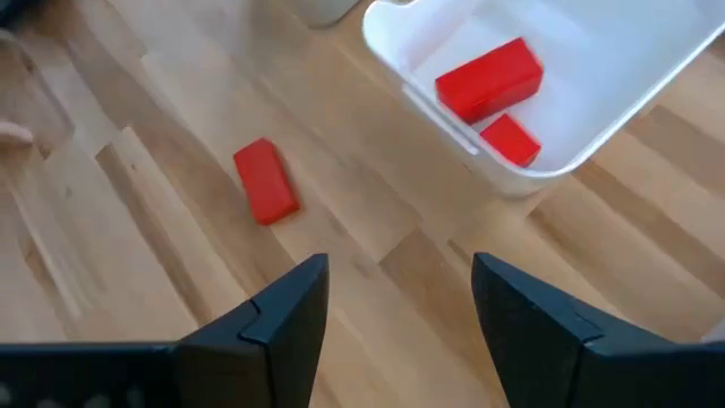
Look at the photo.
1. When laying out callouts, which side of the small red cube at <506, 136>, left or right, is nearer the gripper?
left
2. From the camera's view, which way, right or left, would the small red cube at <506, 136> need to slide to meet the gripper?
left
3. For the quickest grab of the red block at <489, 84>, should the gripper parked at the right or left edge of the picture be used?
right
